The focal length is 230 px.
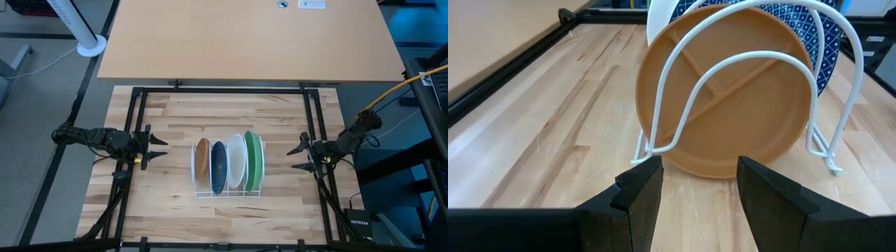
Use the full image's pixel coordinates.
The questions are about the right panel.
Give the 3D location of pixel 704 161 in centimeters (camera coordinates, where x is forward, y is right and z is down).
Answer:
(26.7, 3.6, 3.9)

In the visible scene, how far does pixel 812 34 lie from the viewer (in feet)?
0.81

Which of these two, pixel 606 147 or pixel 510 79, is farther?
pixel 510 79

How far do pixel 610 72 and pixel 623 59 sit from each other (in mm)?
66

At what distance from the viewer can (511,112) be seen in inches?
14.19

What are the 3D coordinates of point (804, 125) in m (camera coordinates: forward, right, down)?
(0.223, 0.129, -0.003)

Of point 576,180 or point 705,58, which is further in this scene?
point 576,180

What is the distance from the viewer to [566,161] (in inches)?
11.29

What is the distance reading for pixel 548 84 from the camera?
0.42 m

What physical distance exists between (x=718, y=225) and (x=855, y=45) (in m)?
0.20

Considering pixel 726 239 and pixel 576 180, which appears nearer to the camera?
pixel 726 239

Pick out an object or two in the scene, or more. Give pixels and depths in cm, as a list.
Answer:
- tan plate [728,92]: 22.7 cm

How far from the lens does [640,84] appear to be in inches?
9.07

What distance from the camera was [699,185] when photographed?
26.1 cm

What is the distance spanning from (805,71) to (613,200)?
18.9 centimetres

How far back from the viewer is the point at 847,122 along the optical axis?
341 mm

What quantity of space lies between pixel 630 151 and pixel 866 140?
32.5 centimetres

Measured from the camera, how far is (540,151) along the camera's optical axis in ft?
0.98
